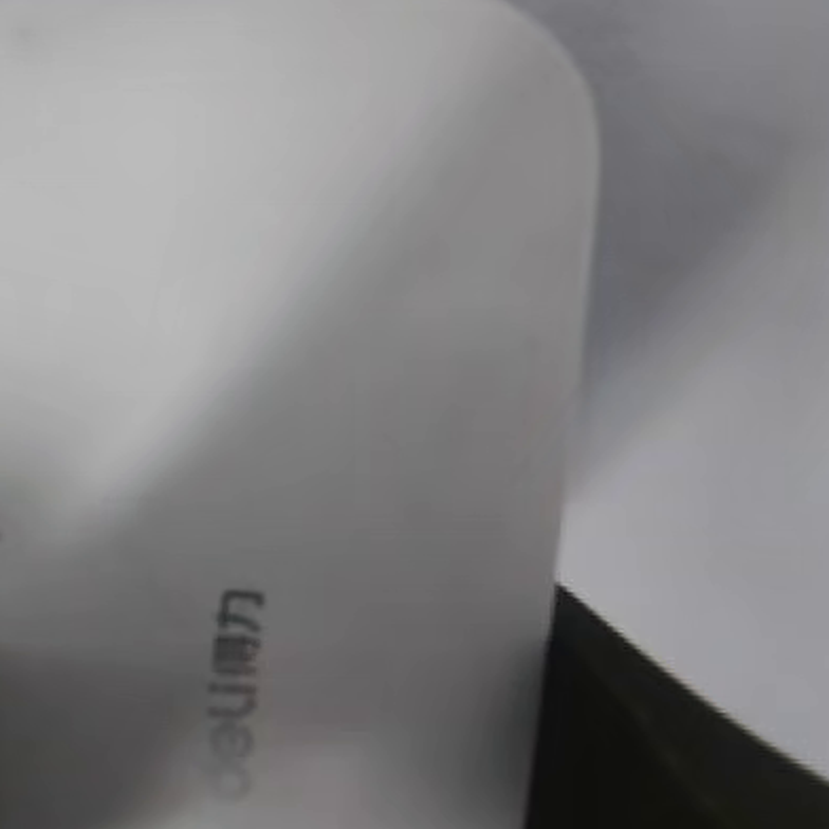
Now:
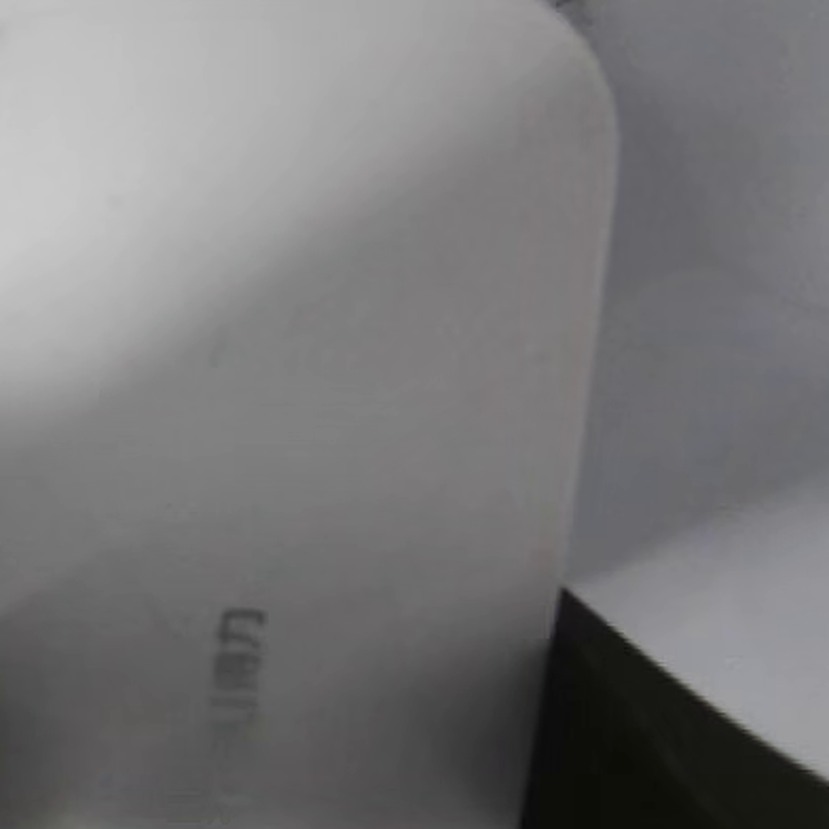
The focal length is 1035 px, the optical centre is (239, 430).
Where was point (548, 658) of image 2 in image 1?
on the gripper
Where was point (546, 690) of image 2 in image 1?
on the gripper
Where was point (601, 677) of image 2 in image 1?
on the gripper
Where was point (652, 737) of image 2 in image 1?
on the gripper
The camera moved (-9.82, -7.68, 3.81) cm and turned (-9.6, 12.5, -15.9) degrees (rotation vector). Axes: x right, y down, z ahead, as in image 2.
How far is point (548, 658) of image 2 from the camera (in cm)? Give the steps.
Match in image 1: it moves with the camera, so can't triangulate
Depth ≈ 10.0 cm
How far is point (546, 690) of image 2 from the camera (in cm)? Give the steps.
Match in image 1: it moves with the camera, so can't triangulate
Depth ≈ 10.0 cm
